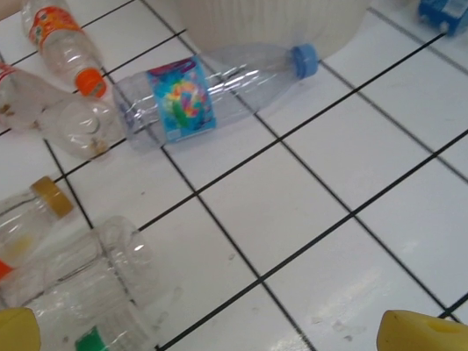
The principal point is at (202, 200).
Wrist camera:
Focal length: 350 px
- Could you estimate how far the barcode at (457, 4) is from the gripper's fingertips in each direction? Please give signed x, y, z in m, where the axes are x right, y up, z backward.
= (0.245, 0.224, -0.241)
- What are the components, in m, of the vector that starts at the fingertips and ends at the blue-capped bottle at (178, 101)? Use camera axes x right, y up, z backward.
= (-0.022, 0.120, -0.206)
